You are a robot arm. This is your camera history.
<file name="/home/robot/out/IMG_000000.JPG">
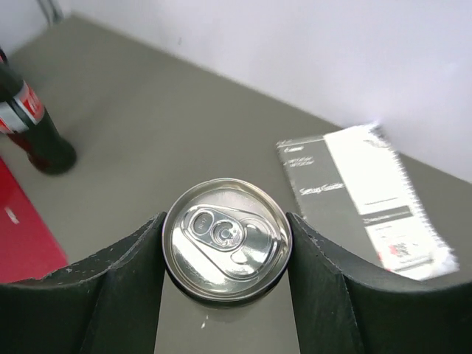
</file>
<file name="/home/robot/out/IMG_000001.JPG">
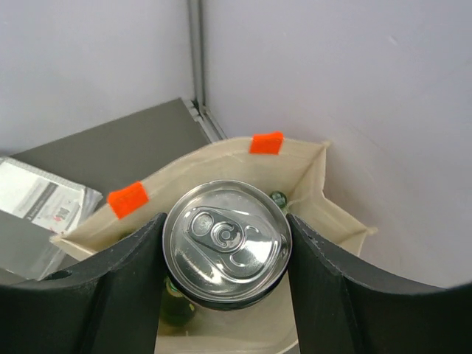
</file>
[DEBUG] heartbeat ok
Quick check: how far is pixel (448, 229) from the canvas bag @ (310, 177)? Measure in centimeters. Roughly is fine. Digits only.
16
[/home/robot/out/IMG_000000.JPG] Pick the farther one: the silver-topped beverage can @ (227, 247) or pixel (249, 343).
pixel (249, 343)
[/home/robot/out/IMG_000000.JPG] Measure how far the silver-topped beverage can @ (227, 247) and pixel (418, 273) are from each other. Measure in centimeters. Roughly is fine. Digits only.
38
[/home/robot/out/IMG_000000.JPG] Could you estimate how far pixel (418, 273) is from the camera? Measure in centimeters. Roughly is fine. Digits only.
39
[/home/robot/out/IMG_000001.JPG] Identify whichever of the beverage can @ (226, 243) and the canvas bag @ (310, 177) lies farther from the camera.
canvas bag
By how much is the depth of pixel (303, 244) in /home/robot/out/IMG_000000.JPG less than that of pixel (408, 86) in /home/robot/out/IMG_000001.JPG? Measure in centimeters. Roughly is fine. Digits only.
13
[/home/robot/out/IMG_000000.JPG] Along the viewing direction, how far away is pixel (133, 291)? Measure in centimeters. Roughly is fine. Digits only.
9
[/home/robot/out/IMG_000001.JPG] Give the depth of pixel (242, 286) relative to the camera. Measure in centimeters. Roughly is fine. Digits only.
11
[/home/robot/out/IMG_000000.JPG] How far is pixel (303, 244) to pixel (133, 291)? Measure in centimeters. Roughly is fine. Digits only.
6
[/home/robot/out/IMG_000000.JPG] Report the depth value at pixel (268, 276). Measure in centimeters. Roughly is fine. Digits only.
11
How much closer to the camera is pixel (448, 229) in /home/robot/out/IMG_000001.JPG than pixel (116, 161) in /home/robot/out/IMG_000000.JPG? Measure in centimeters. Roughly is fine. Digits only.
20
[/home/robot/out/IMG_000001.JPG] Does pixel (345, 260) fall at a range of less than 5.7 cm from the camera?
No
